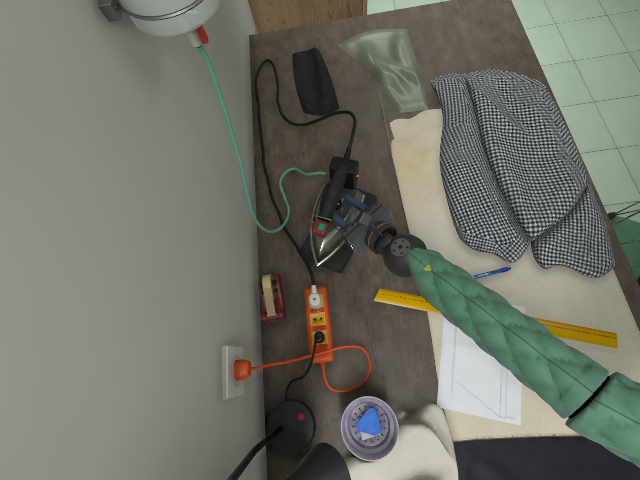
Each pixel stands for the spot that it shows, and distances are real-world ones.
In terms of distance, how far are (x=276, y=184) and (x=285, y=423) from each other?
595mm

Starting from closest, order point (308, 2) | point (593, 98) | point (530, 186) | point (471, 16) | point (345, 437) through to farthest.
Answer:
1. point (345, 437)
2. point (530, 186)
3. point (471, 16)
4. point (308, 2)
5. point (593, 98)

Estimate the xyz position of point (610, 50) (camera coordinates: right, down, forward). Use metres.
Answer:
(1.681, -1.097, 1.902)

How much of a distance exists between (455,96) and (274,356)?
2.815 feet

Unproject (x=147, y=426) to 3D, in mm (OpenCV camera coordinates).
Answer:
(-179, 193, 340)

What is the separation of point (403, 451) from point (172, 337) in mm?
508

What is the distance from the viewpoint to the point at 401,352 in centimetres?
74.7

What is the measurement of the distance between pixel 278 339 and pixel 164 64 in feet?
1.95

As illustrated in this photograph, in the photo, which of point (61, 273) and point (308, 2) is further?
point (308, 2)

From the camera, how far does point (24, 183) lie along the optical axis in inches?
9.45

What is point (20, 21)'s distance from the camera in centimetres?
25.5

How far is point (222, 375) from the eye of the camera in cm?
53.7

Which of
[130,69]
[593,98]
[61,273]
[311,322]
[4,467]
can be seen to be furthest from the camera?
[593,98]

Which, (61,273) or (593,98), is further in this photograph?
(593,98)

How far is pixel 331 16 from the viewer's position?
1.31 metres

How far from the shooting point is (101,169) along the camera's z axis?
323 millimetres

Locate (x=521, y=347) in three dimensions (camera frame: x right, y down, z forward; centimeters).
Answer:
(28.8, 15.4, 47.0)

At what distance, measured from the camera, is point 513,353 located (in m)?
0.48

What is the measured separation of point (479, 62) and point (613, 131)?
128.7cm

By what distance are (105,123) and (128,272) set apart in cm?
15.5

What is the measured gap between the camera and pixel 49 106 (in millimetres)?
271

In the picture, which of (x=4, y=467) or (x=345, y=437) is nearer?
(x=4, y=467)

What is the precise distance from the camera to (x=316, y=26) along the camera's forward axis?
3.673ft
